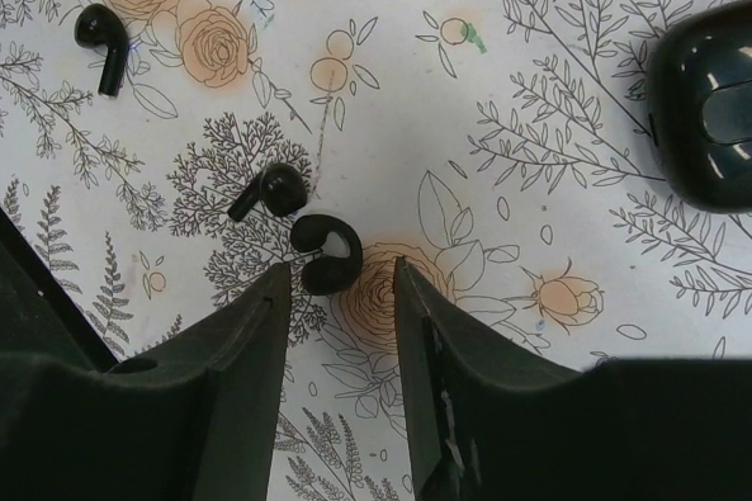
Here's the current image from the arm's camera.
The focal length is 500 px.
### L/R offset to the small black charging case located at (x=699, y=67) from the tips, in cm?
About 8.8 cm to the right, I think.

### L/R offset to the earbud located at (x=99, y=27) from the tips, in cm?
About 8.5 cm to the left, I think.

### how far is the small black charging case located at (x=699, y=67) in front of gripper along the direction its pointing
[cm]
Roughly 2.4 cm ahead of the tips.

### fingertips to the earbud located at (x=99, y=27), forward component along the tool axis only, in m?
Roughly 0.077 m.

